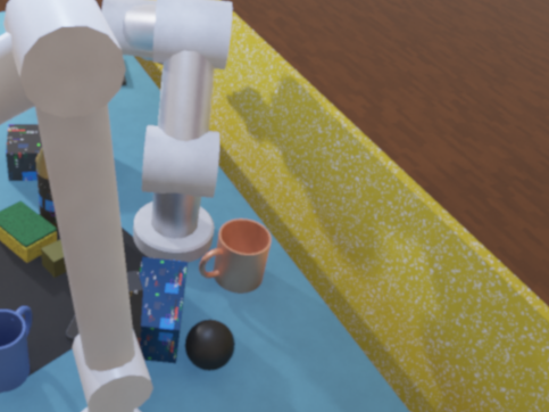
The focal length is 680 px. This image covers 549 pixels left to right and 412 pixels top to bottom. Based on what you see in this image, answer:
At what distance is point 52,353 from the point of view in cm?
97.1

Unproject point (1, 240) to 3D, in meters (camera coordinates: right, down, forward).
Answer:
(-0.454, 0.058, 1.115)

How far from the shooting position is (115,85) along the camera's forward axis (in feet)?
1.620

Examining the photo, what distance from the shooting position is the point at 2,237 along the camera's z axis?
110.6 centimetres

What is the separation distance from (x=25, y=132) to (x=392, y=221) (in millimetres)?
688

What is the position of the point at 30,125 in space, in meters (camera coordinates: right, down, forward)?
(-0.462, -0.152, 1.269)

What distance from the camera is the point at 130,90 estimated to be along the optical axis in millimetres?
1541

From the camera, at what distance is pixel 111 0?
3.961 feet

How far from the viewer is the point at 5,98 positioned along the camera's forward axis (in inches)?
19.58

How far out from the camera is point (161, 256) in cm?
113.3

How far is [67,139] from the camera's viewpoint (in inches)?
20.59

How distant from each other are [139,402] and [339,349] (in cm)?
39.1

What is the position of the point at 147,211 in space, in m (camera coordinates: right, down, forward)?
(-0.223, 0.009, 1.186)

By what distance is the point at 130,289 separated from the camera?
2.741 ft

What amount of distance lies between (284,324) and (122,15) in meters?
0.610
